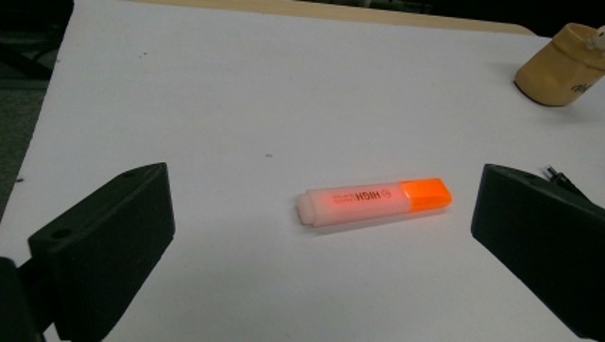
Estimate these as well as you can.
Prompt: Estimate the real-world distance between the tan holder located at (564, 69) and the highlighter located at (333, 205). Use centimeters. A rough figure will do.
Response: 36 centimeters

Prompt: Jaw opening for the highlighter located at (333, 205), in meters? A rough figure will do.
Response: 0.02 meters

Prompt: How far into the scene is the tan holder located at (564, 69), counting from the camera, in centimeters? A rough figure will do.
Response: 36 centimeters

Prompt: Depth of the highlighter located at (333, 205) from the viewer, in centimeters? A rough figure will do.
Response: 20 centimeters

